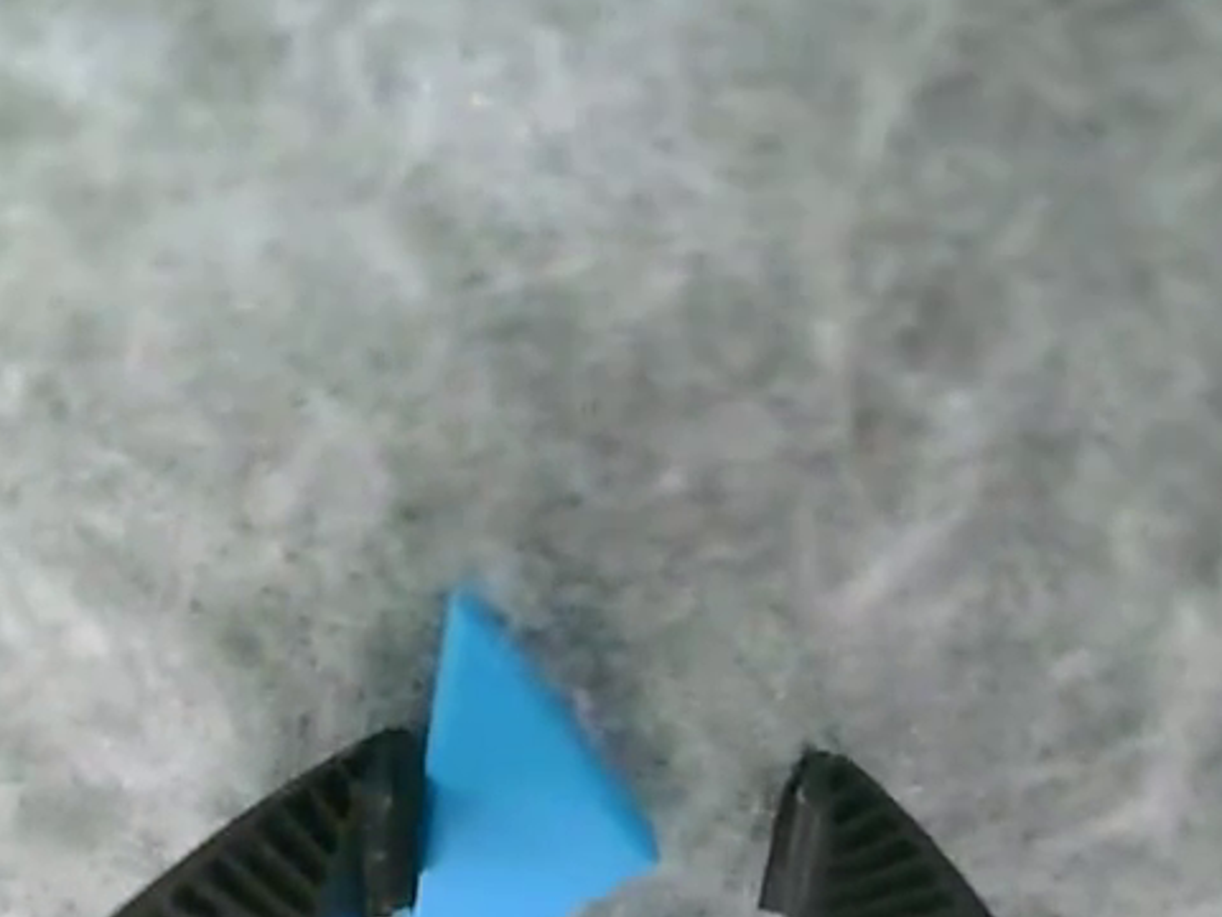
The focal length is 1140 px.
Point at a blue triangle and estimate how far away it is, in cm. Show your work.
Pixel: (505, 824)
Opposite edges: (427, 797), (654, 831)
Apparent size = √((654 − 427)² + (831 − 797)²) = 230 px
True size ≈ 2.3 cm
Distance from the camera = focal length × true size / apparent size = 1140 × 2.3 / 230 = 11.4 cm
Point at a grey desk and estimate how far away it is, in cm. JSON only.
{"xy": [52, 286], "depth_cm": 10.1}
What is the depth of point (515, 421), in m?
0.105
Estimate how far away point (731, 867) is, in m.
0.121
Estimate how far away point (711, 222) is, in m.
0.098
